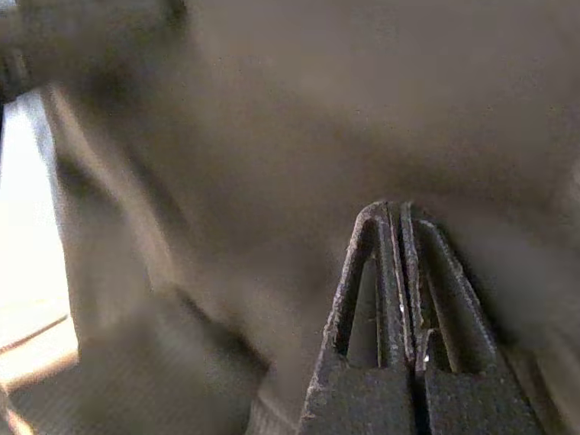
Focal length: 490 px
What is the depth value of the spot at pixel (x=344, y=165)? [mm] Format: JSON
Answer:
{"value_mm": 158}
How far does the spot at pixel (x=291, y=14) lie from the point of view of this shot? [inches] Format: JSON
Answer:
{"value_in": 6.2}
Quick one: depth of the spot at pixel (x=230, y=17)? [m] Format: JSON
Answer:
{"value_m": 0.174}
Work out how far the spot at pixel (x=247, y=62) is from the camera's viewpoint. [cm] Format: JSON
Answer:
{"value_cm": 17.5}
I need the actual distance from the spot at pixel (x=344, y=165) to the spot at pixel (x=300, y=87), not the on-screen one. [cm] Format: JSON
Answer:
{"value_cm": 2.9}
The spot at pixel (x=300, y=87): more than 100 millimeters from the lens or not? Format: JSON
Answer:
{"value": true}
